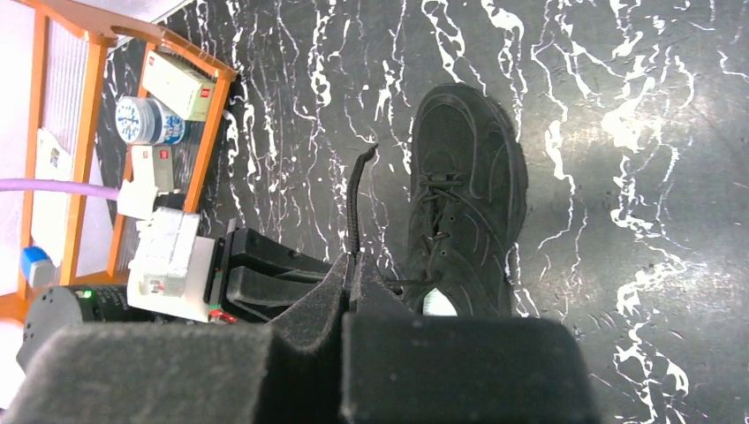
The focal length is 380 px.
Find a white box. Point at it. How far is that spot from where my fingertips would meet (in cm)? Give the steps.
Where the fingertips would meet: at (354, 261), depth ≈ 14.9 cm
White box: at (175, 83), depth ≈ 51.6 cm
Forward = object depth - fingertip depth = 51.6 - 14.9 = 36.7 cm
Right of the fingertips ≈ -26.4 cm
Down from the fingertips ≈ -19.7 cm
Distance = sqrt(forward^2 + right^2 + down^2) = sqrt(36.7^2 + (-26.4)^2 + (-19.7)^2) = 49.3 cm
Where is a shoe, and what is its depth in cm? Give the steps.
Position in the image: (469, 174)
Opposite edges: (411, 195), (525, 207)
Apparent size = sqrt((525 - 411)^2 + (207 - 195)^2) = 115 px
Real size ≈ 10.7 cm
Depth = focal length * real size / apparent size = 380 * 10.7 / 115 = 35.4 cm
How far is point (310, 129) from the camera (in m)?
0.479
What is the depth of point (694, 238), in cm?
30.5
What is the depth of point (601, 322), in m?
0.348
